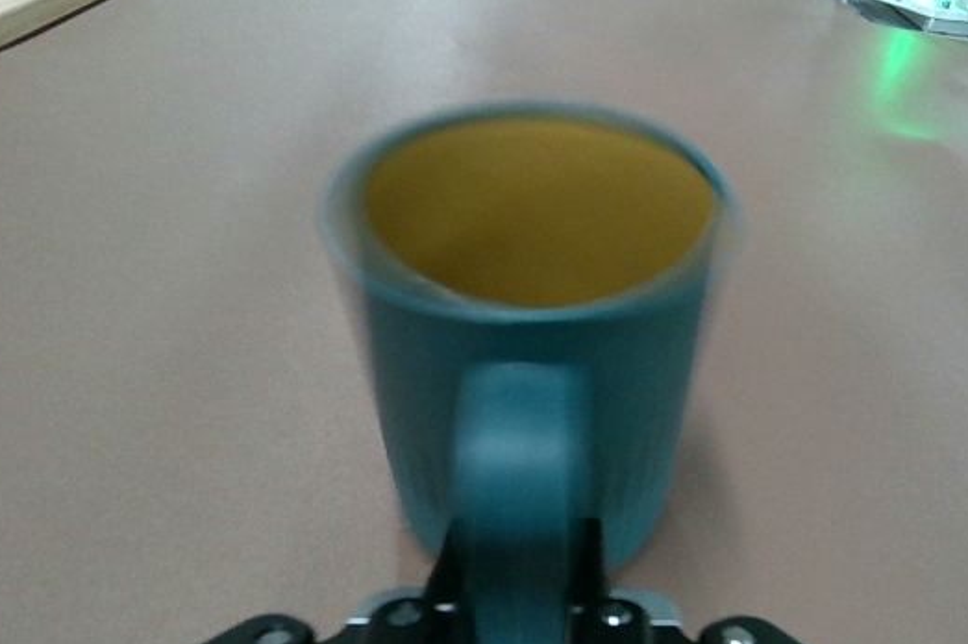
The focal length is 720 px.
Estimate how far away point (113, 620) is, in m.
0.157
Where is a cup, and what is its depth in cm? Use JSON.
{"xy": [524, 248], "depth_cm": 19.0}
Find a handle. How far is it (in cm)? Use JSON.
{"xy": [521, 443], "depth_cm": 11.7}
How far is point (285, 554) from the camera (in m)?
0.176
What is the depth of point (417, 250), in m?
0.175
